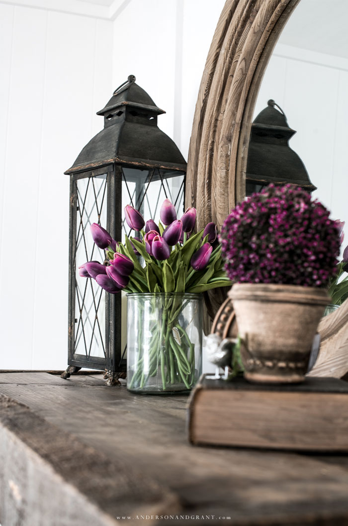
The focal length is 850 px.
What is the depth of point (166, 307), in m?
1.355
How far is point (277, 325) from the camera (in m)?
0.993
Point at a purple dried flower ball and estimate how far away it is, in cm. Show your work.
Pixel: (280, 239)
Edge pixels: (221, 234), (339, 243)
Size in pixels = √((339 − 221)² + (243 − 234)²) = 118 px
Real size ≈ 14.1 cm
Depth = focal length × real size / size in pixels = 850 × 14.1 / 118 = 101.6 cm
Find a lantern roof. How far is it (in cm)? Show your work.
Pixel: (130, 135)
Edge pixels: (64, 172), (159, 129)
Size in pixels = √((159 − 64)² + (172 − 129)²) = 104 px
Real size ≈ 19.9 cm
Depth = focal length × real size / size in pixels = 850 × 19.9 / 104 = 162.6 cm
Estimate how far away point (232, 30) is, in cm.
155.1
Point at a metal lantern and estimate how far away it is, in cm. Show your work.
Pixel: (104, 201)
Edge pixels: (85, 366), (133, 77)
Size in pixels = √((133 − 85)² + (366 − 77)²) = 293 px
Real size ≈ 54.8 cm
Depth = focal length × real size / size in pixels = 850 × 54.8 / 293 = 159.0 cm
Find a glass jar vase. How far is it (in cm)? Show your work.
Pixel: (163, 342)
Edge pixels: (160, 393), (167, 292)
Size in pixels = √((167 − 160)² + (393 − 292)²) = 101 px
Real size ≈ 16.2 cm
Depth = focal length × real size / size in pixels = 850 × 16.2 / 101 = 136.3 cm
